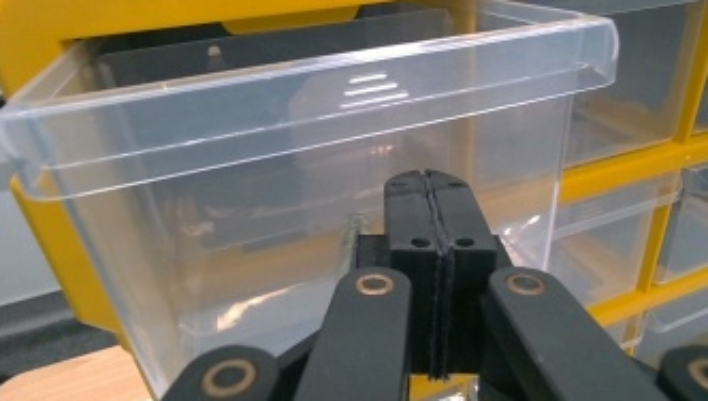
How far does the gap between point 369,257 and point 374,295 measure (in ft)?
0.068

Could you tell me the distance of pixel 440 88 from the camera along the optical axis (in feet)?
0.267

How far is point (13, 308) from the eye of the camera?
136.7cm

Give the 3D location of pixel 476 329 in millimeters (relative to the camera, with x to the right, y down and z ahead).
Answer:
(23, 24, 85)

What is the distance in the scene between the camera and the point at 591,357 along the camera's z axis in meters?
0.057

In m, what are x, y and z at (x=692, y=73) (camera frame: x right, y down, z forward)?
(0.155, -0.058, 0.201)

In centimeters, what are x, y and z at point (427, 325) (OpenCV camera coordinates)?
(1.4, 2.3, 8.6)

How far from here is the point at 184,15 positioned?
0.392 ft

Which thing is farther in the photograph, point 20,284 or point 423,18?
point 20,284

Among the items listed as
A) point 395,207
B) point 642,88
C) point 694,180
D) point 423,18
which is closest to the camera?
point 395,207

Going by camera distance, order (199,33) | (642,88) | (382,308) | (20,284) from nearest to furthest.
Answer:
(382,308) → (199,33) → (642,88) → (20,284)

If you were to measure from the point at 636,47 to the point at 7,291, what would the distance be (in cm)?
163.1

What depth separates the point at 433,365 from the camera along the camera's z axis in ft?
0.291

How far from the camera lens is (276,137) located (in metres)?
0.077

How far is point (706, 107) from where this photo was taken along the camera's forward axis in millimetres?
217

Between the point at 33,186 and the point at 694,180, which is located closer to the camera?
the point at 33,186

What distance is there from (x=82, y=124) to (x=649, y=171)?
0.771ft

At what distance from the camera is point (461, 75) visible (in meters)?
0.081

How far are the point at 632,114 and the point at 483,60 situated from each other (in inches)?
6.35

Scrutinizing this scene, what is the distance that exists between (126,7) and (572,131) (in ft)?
0.570

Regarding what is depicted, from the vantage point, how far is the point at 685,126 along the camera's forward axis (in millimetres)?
214

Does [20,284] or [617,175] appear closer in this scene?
[617,175]
